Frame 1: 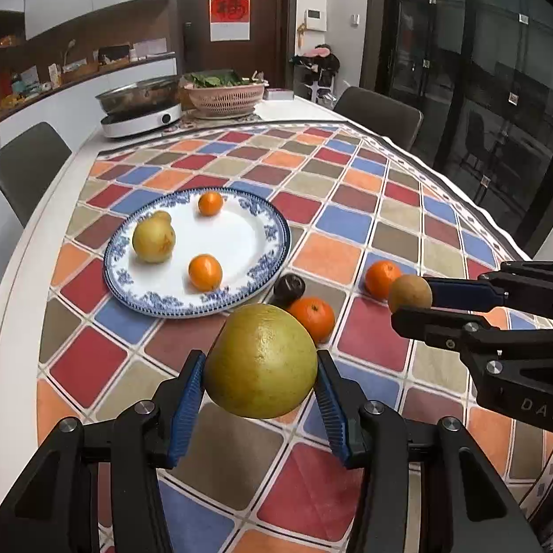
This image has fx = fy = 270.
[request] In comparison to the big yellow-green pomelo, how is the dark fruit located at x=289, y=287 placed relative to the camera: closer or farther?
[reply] Farther.
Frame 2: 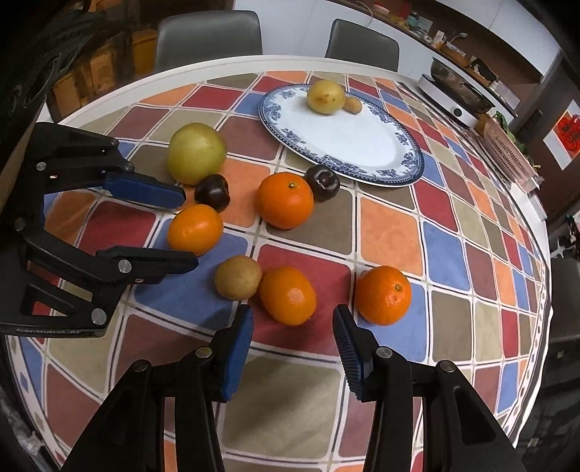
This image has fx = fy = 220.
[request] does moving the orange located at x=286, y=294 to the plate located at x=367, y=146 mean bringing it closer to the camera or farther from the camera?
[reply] Farther.
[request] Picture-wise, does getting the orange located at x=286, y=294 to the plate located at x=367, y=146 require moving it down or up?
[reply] Up.
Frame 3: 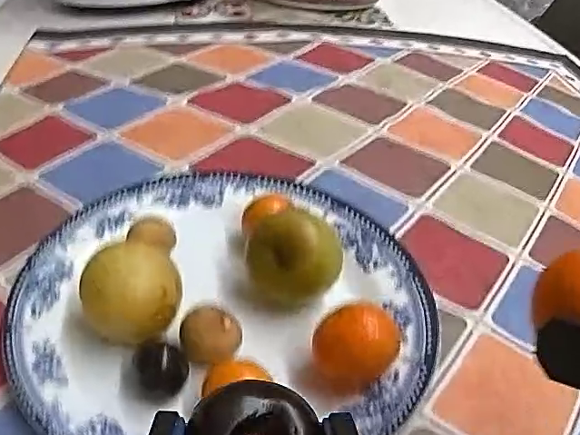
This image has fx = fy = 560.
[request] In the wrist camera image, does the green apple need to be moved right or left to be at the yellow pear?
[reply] Left.
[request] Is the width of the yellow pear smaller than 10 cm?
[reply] Yes.
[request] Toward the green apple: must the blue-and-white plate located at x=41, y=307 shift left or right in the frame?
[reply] Right.
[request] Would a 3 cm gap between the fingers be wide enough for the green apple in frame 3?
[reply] No.
